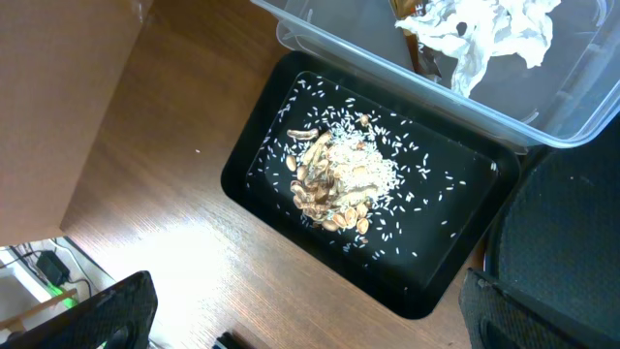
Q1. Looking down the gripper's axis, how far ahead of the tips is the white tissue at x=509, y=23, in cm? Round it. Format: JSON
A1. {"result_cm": 24}

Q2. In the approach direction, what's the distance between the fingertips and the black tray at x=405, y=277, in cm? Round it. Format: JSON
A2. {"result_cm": 19}

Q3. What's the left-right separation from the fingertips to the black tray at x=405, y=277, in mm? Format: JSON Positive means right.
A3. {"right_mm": 103}

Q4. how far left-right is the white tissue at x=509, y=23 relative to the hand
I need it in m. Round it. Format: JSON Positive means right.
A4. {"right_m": 0.18}

